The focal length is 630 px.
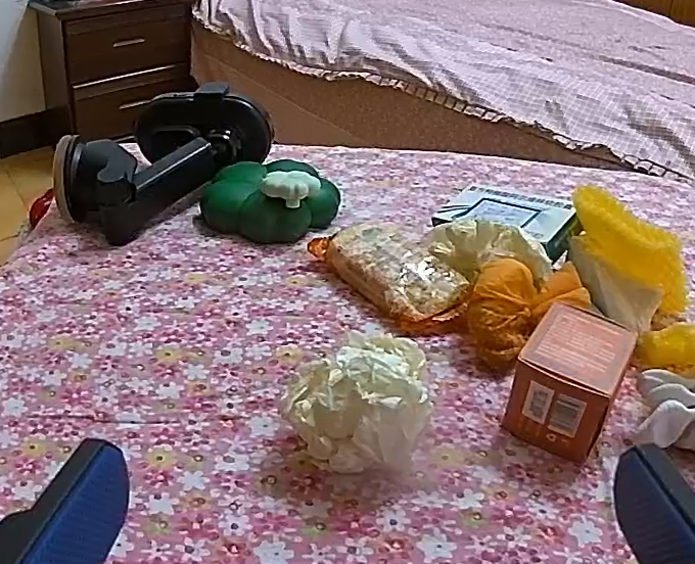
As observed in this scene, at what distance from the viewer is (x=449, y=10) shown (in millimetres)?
1692

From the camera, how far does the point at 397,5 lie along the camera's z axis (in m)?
1.669

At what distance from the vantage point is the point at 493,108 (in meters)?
1.057

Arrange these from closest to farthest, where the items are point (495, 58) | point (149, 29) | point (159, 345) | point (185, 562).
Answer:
point (185, 562)
point (159, 345)
point (495, 58)
point (149, 29)

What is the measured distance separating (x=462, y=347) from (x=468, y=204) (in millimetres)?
125

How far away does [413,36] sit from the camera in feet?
4.294

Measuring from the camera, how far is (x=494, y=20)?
1615 mm

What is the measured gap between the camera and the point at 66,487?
9.1cm

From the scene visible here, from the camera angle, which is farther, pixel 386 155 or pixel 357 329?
pixel 386 155

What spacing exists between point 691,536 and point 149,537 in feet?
0.653

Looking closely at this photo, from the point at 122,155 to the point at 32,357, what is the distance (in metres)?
0.162

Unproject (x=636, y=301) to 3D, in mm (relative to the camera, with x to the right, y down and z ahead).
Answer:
(161, 12, 325)

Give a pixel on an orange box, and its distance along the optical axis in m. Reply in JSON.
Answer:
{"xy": [569, 380], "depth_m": 0.242}

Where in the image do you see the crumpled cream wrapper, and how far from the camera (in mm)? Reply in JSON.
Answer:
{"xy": [358, 404], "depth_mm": 228}

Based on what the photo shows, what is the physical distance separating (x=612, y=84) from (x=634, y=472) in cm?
111.2

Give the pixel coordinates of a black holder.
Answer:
(158, 163)

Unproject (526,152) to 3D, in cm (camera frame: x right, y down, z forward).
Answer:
(30.2, -21.8, 101.6)

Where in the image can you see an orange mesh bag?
(506,312)

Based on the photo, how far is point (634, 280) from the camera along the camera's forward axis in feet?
1.088

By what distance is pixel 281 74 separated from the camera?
1.468 metres

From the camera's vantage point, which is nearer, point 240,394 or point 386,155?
point 240,394
